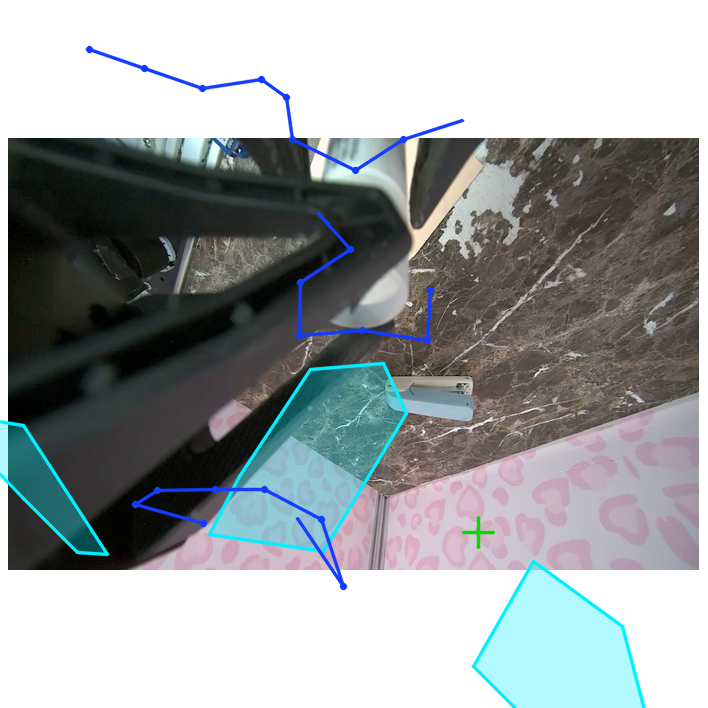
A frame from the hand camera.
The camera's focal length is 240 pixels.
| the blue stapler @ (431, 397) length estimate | 14.1 centimeters |
